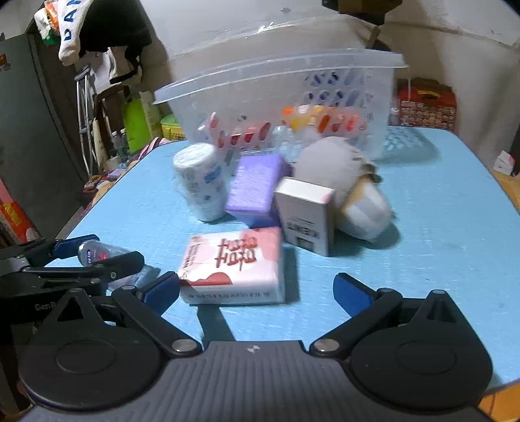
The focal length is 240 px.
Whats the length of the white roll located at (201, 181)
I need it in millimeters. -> Roughly 74 millimeters.
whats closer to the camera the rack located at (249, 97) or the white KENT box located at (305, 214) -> The white KENT box.
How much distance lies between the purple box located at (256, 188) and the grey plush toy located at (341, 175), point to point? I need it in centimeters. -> Roughly 6.2 centimeters.
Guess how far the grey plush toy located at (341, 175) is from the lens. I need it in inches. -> Roughly 5.8 inches.
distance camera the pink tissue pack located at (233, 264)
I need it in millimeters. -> Roughly 142 millimeters.
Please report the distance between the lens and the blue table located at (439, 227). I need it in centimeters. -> Roughly 16.2 centimeters.
